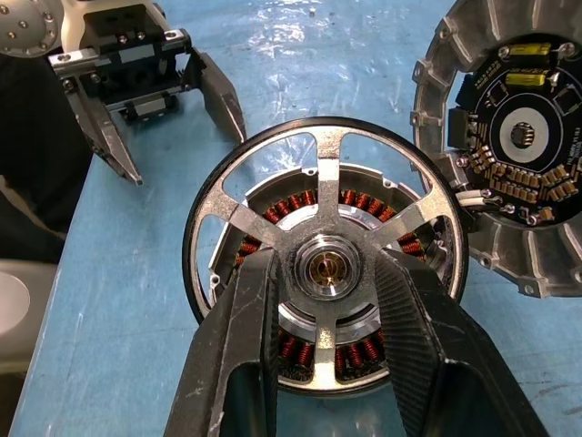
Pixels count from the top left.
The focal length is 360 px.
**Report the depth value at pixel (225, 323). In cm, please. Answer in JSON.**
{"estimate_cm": 6.8}

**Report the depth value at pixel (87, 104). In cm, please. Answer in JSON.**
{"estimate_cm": 18.8}

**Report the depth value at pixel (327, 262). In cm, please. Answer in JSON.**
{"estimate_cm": 10.3}

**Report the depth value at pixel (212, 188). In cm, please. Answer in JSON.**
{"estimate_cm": 10.4}

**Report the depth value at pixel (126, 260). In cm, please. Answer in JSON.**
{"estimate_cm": 18.2}

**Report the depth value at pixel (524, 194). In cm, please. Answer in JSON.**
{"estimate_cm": 10.7}

